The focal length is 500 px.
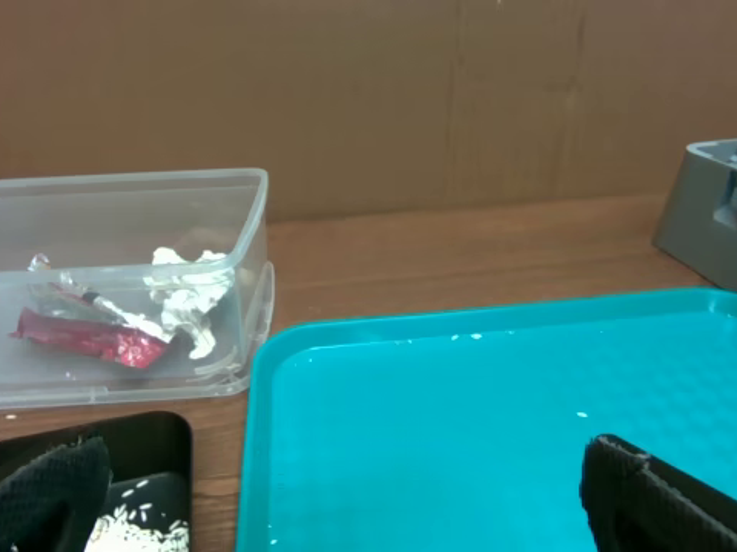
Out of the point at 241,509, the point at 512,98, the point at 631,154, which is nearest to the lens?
the point at 241,509

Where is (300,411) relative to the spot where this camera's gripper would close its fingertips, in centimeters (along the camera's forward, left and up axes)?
(23.8, 4.1, -5.7)

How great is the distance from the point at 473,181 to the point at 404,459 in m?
0.413

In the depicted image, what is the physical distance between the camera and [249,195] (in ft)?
1.453

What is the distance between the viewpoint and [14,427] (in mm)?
323

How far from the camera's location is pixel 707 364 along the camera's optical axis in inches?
14.59

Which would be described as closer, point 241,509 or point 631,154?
point 241,509

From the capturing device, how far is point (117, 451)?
276mm

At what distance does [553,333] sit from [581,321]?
0.100ft

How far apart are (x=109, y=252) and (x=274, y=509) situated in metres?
0.318

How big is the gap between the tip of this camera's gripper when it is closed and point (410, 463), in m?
0.217

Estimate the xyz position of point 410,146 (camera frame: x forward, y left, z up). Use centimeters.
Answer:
(59.3, -4.9, 15.3)

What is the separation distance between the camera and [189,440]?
0.877ft

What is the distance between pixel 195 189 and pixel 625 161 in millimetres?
525

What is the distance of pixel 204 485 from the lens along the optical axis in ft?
0.936

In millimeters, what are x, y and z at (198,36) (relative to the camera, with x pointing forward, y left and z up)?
(504, 175, 248)

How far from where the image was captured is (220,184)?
0.442 meters

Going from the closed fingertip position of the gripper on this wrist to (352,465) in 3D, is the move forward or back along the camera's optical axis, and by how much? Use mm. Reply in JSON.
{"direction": "forward", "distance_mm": 199}

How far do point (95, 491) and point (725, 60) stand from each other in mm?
748

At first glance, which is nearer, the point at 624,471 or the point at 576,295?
the point at 624,471

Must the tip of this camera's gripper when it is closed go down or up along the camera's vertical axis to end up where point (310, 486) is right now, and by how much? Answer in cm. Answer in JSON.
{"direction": "down", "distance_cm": 8.6}

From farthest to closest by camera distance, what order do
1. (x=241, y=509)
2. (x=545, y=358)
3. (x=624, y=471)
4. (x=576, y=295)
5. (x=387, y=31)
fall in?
(x=387, y=31), (x=576, y=295), (x=545, y=358), (x=241, y=509), (x=624, y=471)

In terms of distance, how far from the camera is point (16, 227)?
452 millimetres

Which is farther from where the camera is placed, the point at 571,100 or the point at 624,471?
the point at 571,100

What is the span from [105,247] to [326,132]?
267 millimetres

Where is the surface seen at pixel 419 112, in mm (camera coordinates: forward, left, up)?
(575, -58, 187)

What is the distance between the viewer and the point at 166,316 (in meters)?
0.325
